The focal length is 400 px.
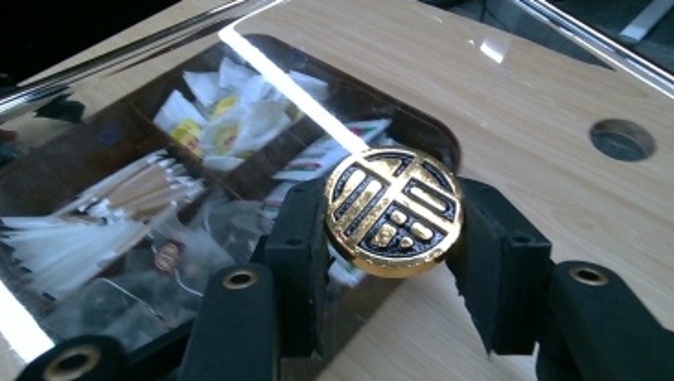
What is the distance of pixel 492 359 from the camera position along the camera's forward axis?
236mm

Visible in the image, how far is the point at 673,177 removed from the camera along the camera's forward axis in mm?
295

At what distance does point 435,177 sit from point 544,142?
28.3cm

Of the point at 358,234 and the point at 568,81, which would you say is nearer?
the point at 358,234

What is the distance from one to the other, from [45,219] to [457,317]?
11.64 inches

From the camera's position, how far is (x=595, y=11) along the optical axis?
153.7cm

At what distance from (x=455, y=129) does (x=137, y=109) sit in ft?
0.893

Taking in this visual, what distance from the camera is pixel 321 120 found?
31.3cm

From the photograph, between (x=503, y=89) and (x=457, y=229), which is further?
(x=503, y=89)

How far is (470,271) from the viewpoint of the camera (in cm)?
8.5

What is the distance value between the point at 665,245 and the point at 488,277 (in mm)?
272

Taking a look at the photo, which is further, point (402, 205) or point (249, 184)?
point (249, 184)

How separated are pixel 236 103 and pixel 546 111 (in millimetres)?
272

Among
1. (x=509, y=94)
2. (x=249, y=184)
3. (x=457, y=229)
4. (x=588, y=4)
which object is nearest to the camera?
(x=457, y=229)

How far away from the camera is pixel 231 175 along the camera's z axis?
11.13 inches

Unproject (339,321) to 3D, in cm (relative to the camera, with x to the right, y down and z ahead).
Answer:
(0.2, 7.1, 21.9)

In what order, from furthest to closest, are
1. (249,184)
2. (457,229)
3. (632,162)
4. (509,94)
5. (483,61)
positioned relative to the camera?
(483,61) > (509,94) > (632,162) > (249,184) > (457,229)

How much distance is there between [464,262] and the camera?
0.291ft

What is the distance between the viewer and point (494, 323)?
2.88 inches

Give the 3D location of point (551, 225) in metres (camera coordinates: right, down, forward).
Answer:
(0.156, 0.026, 0.284)

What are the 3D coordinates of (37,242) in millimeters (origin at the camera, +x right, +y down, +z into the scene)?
(-190, 33, 262)

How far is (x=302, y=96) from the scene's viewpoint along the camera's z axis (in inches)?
12.94

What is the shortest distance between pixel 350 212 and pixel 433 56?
37.0cm
